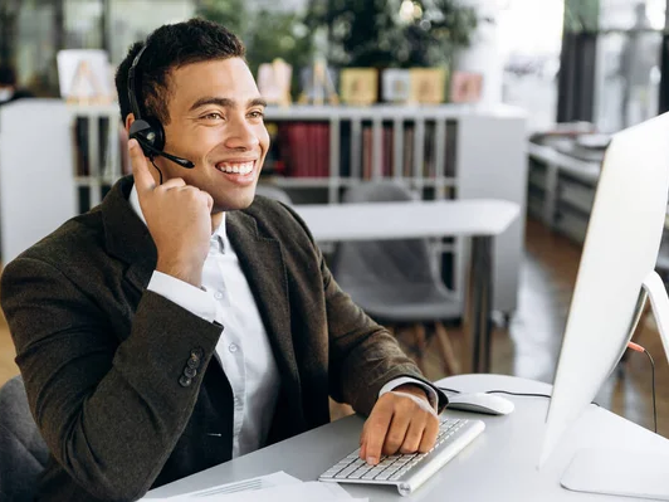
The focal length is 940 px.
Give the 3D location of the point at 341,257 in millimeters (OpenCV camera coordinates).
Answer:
(28, 26, 3828)

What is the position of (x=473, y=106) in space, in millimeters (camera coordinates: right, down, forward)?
(827, -861, 5610)

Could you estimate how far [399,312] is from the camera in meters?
3.44

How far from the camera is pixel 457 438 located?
1.43 meters

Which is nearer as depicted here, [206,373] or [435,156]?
[206,373]

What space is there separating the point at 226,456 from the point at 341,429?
0.19 meters

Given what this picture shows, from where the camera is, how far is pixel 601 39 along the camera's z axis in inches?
316

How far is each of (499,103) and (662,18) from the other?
4.32ft

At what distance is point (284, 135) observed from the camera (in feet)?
17.1

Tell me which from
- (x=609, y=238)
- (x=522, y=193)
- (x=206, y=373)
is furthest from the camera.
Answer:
(x=522, y=193)

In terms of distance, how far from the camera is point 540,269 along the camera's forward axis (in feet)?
21.5

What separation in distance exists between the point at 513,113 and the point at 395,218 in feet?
5.98

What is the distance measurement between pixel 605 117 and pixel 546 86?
1.14 m

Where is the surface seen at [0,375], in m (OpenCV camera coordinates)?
(-1.49, 0.56, 4.20)

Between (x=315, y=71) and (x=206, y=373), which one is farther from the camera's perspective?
(x=315, y=71)

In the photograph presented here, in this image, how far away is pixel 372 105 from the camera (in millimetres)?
5489

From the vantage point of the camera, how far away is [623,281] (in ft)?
3.66

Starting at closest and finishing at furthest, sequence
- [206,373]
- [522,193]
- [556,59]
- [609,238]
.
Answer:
[609,238] < [206,373] < [522,193] < [556,59]

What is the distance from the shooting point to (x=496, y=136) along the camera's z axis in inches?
199

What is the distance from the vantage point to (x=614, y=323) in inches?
44.4

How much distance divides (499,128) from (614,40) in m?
3.25

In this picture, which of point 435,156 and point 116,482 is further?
point 435,156

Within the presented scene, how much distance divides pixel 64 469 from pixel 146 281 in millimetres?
304
